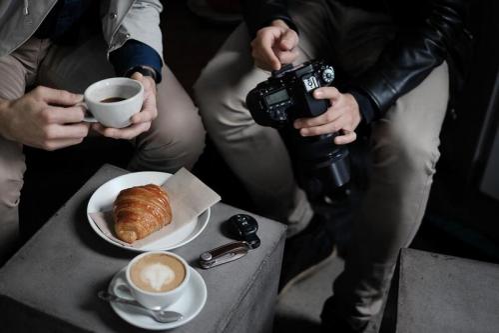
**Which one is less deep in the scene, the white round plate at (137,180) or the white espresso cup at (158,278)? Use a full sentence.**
Between the white round plate at (137,180) and the white espresso cup at (158,278), the lens is nearest to the white espresso cup.

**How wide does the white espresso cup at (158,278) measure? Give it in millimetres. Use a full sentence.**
For the white espresso cup at (158,278), the width is 92 mm.

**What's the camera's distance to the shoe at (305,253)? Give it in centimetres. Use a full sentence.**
The camera sees the shoe at (305,253) at a depth of 209.7 cm.

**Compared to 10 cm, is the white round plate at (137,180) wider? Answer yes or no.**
Yes

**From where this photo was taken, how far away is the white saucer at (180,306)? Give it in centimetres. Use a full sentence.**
The z-distance from the camera to the white saucer at (180,306) is 148.5 cm.

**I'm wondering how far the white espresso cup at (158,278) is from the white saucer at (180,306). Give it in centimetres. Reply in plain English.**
Straight-line distance, the white saucer at (180,306) to the white espresso cup at (158,278): 6.2 cm.

